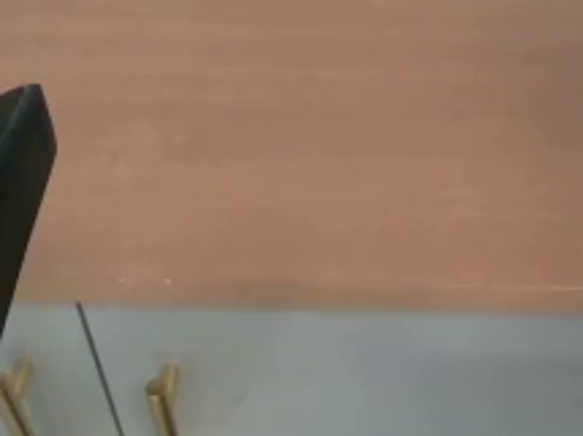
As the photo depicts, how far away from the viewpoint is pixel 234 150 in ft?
1.50

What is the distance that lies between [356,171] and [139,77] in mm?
145

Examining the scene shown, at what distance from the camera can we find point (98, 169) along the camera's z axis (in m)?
0.45

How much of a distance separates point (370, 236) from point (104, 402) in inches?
7.46

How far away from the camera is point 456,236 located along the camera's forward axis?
0.41 meters

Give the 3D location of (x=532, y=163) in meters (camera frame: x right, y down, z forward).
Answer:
(0.123, -0.028, 0.446)

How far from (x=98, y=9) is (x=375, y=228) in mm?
248

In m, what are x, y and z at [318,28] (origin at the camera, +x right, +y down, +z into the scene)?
(0.016, -0.116, 0.531)

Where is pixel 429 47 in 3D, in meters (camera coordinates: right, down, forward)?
(0.082, -0.102, 0.516)

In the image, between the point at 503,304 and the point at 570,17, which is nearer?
the point at 503,304

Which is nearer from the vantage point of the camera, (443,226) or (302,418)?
(443,226)

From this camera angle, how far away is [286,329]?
0.43 metres

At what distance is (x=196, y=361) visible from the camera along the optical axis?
459 millimetres

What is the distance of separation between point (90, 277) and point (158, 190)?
0.06m

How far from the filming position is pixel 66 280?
400mm

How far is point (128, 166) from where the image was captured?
450 millimetres

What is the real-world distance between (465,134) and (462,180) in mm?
34

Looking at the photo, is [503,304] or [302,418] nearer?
[503,304]

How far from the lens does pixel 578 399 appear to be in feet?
1.56

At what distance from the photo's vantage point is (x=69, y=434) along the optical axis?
1.764 feet

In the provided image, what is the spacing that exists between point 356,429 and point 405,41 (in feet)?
0.75
